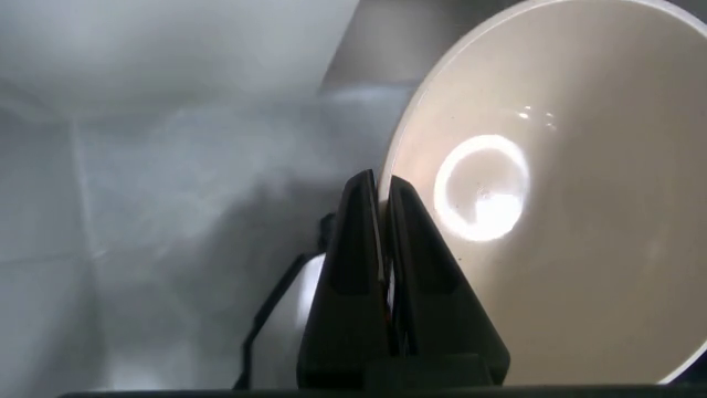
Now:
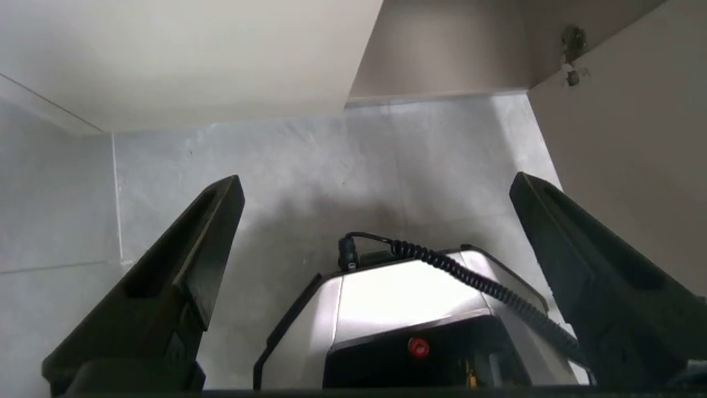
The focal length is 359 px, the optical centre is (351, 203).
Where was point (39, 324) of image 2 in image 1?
[15, 320]
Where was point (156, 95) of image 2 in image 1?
[127, 82]
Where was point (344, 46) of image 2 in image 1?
[320, 34]
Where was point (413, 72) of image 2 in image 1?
[382, 58]
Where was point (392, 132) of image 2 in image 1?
[361, 116]
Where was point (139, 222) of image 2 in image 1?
[108, 213]
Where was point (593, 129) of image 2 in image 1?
hidden
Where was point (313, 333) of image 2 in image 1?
[298, 310]
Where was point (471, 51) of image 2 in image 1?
[435, 37]
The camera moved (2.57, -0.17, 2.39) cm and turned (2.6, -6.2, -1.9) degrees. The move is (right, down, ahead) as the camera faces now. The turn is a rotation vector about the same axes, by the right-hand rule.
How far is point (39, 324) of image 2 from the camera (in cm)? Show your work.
Same point in image 1: (15, 320)
Lens distortion: small
Corrected for the turn = (15, 320) rotated by (-2.6, 6.2, 1.9) degrees = (74, 317)
Shift in x = 74 - 39 = 35 px
Pixels from centre = 74 - 351 = -277 px
Depth = (focal length · move right - pixels from centre · move ahead) / shift = (359 · 2.57 - (-277) · 2.39) / 35 = (922.63 - (-662.03)) / 35 = 1584.66 / 35 = 45.3 cm
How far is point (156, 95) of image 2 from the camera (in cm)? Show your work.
Same point in image 1: (127, 82)
Lens distortion: small
Corrected for the turn = (127, 82) rotated by (-2.6, 6.2, 1.9) degrees = (184, 100)
Shift in x = 184 - 156 = 28 px
Pixels from centre = 184 - 351 = -167 px
Depth = (focal length · move right - pixels from centre · move ahead) / shift = (359 · 2.57 - (-167) · 2.39) / 28 = (922.63 - (-399.13)) / 28 = 1321.76 / 28 = 47.2 cm
